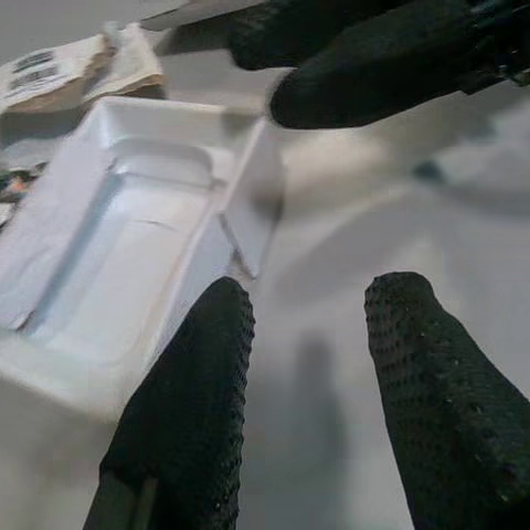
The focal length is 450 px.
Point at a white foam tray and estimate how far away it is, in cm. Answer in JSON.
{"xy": [184, 201], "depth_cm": 22.6}
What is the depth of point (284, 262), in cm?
19.8
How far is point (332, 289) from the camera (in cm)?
18.7
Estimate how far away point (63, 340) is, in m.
0.21
